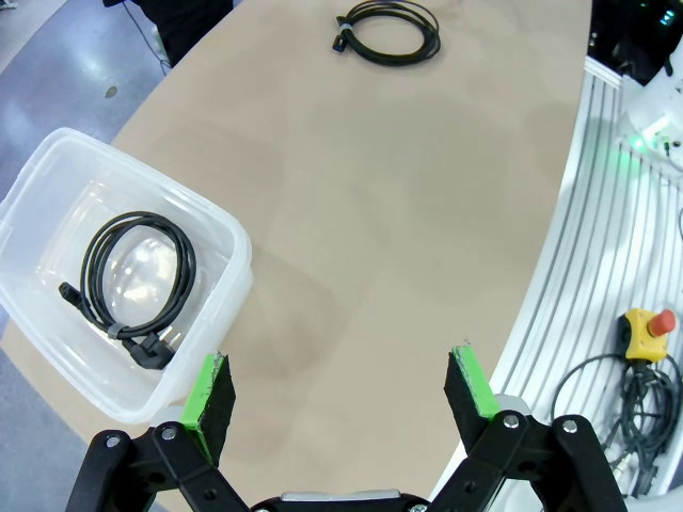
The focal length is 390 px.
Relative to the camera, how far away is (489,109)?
0.487m

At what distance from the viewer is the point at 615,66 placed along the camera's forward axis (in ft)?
4.917

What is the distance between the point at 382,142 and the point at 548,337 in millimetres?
392

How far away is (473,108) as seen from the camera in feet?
1.597

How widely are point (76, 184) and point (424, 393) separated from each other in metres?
0.513

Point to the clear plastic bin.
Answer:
[229,244]

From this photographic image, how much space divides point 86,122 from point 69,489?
5.834ft

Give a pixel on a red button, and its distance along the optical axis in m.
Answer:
(665, 321), 0.432 m

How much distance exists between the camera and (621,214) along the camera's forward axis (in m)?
0.597

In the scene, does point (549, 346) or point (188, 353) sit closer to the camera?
point (188, 353)

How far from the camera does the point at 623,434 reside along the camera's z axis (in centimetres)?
45.5

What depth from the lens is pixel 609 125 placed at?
2.145 feet

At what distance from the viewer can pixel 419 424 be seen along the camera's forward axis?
0.375 m

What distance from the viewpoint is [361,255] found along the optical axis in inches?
16.93

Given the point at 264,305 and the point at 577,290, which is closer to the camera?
the point at 264,305

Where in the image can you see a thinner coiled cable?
(388, 27)

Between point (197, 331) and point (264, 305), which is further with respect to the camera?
point (264, 305)

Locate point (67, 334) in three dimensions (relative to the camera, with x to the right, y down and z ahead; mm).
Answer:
(-311, 82, 359)

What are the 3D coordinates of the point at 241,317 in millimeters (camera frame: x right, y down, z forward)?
(-109, 60, 413)

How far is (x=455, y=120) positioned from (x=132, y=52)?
2115 mm
